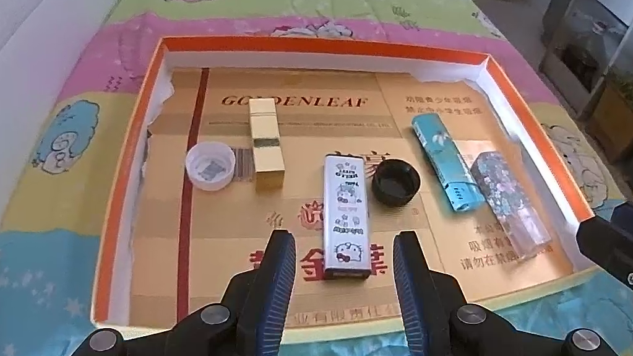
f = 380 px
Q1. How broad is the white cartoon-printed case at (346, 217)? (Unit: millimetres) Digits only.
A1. 27

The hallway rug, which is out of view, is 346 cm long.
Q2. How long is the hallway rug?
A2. The hallway rug is 346 cm long.

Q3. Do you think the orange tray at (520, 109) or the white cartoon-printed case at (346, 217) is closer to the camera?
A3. white cartoon-printed case

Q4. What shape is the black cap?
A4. The black cap is round.

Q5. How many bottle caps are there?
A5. Two bottle caps

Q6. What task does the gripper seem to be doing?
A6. Picking up small items from a box

